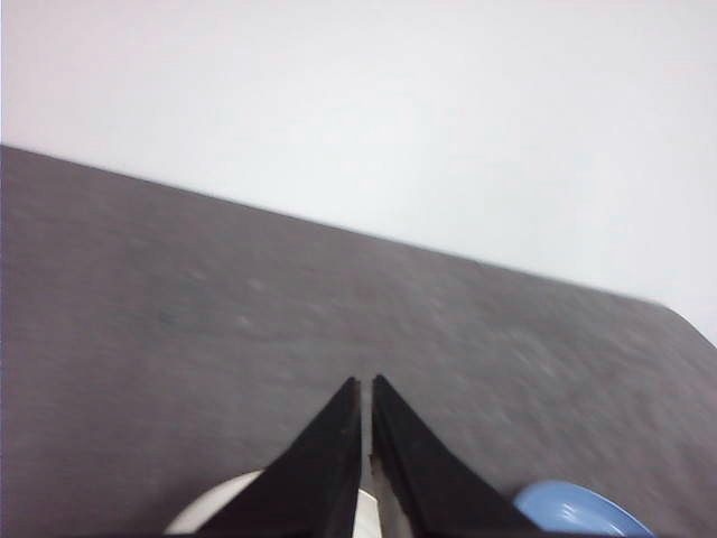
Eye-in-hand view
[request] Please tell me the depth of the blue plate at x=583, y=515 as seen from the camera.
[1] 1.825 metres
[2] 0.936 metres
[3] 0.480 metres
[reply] 3
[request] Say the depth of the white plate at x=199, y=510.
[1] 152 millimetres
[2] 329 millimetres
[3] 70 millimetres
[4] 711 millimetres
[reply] 2
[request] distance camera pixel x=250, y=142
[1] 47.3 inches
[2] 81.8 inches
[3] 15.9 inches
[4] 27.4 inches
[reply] 4
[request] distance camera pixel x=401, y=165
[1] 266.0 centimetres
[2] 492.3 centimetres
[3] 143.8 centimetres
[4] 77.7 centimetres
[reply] 4
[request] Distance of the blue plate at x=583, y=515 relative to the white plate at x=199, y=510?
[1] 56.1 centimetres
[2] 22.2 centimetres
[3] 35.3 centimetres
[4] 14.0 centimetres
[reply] 3
